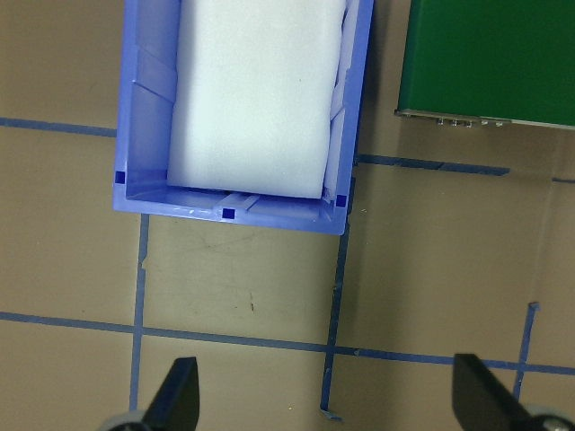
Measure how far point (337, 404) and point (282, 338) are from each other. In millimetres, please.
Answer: approximately 111 mm
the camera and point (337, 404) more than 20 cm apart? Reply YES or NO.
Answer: YES
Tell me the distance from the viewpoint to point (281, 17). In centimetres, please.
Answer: approximately 44.3 cm
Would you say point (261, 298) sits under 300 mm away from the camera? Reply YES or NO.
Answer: NO
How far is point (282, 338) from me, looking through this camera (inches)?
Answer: approximately 20.5 in
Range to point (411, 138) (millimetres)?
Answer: approximately 486 mm
